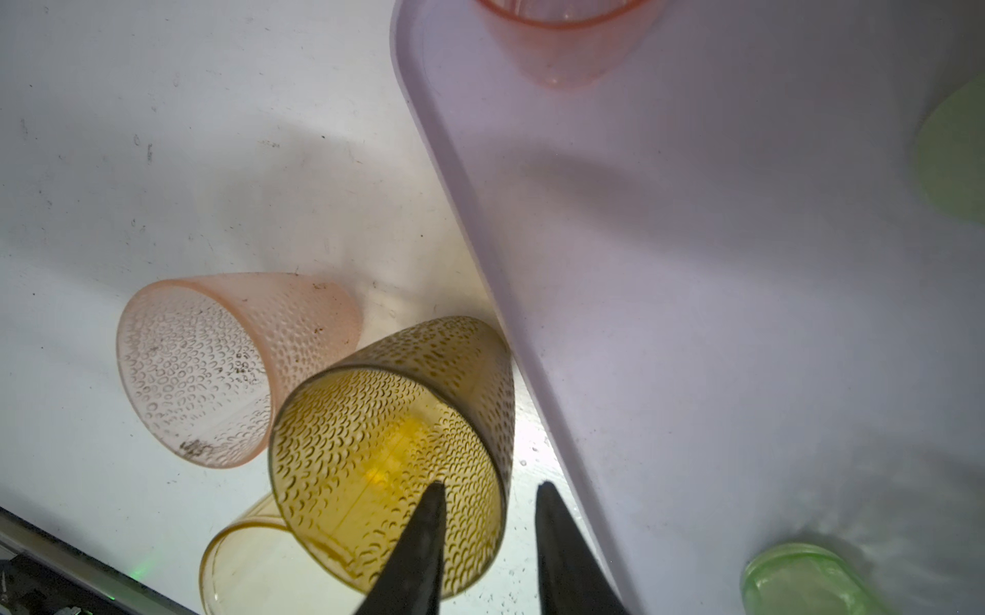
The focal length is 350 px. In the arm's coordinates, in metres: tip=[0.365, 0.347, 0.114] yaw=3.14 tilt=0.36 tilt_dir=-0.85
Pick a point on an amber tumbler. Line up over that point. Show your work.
Amber tumbler: at (381, 411)
Spot straight below the gripper: (491, 486)
Error right in the image ≈ -0.066 m
Error up in the image ≈ -0.011 m (as if seen from straight overhead; perspective puts the point's pixel above the landing spot)
Image right, in the arm's axes = (cos(yaw), sin(yaw)) = (cos(3.14), sin(3.14)) = (-1.000, 0.002)
Image up, in the arm's axes = (-sin(yaw), cos(yaw)) = (-0.002, -1.000)
Move = error right · image right + error up · image up = -0.066 · (-1.000, 0.002) + (-0.011) · (-0.002, -1.000) = (0.066, 0.011) m
Target = tip + move = (0.365, 0.347) + (0.066, 0.011) = (0.431, 0.358) m
Distance to move = √(0.066² + 0.011²) = 0.067 m
Lined up already (within 0.02 m)? 0.067 ≥ 0.02, so no
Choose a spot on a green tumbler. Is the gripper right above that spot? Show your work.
Green tumbler: at (798, 579)
Spot straight below the gripper: (491, 486)
Error right in the image ≈ 0.128 m
Error up in the image ≈ -0.084 m
Image right, in the arm's axes = (cos(yaw), sin(yaw)) = (cos(3.14), sin(3.14)) = (-1.000, 0.002)
Image up, in the arm's axes = (-sin(yaw), cos(yaw)) = (-0.002, -1.000)
Move = error right · image right + error up · image up = 0.128 · (-1.000, 0.002) + (-0.084) · (-0.002, -1.000) = (-0.128, 0.084) m
Target = tip + move = (0.365, 0.347) + (-0.128, 0.084) = (0.237, 0.431) m
Distance to move = √((-0.128)² + 0.084²) = 0.153 m
Lined up (within 0.02 m)? 0.153 ≥ 0.02, so no
